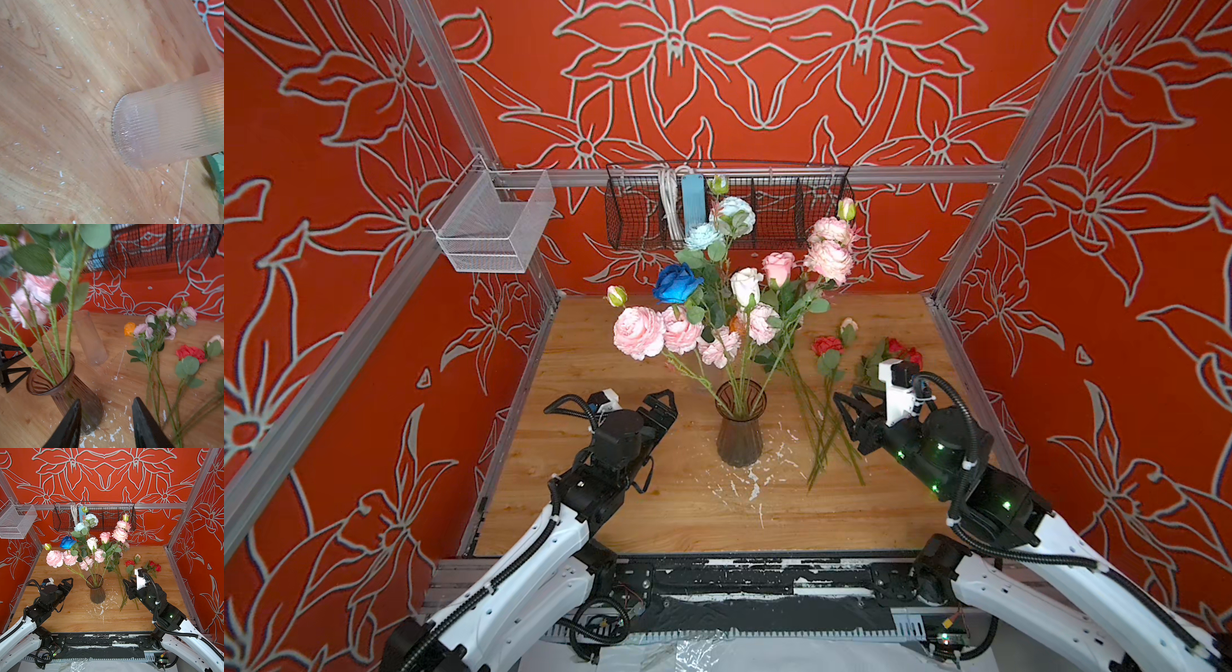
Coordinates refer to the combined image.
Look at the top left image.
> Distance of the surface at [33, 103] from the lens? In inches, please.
9.9in
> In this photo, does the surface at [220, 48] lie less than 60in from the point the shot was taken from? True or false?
true
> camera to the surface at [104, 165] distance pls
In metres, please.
0.288m
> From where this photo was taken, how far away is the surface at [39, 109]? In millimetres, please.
254mm
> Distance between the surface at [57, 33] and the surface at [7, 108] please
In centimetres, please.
8.9cm
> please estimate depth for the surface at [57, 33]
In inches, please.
11.2in
